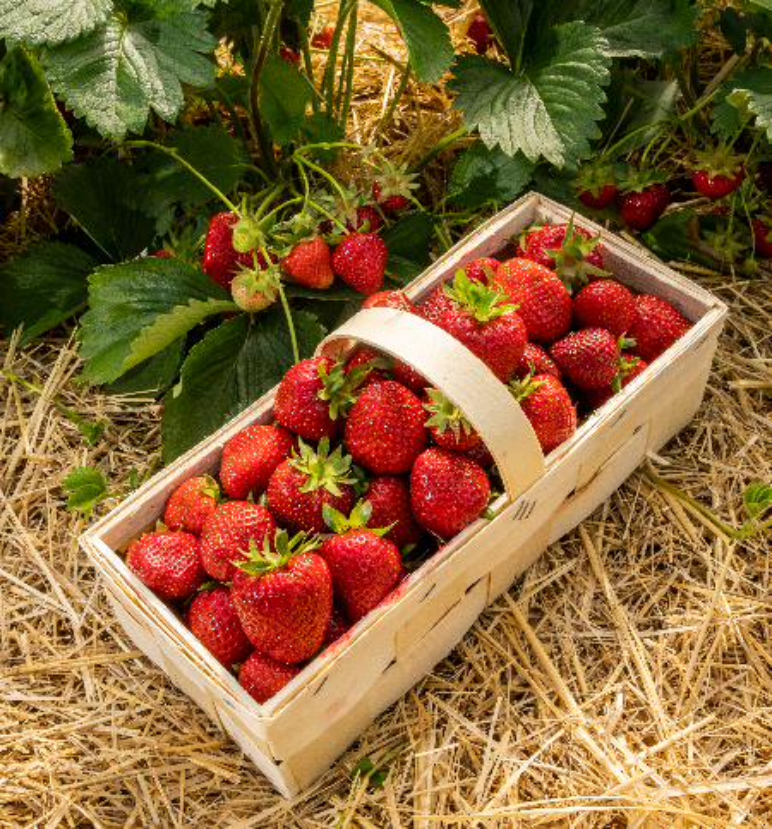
Checking the strawberry calyx @ x=280, y=555 against the spot at pixel x=771, y=206, the farther from the camera turns out to be the spot at pixel x=771, y=206.
Checking the green leaf @ x=132, y=67 against the basket handle, the farther from the camera turns out to be the green leaf.
Checking the wooden basket against the spot at pixel x=556, y=548, the farther from the camera turns out to be the spot at pixel x=556, y=548.
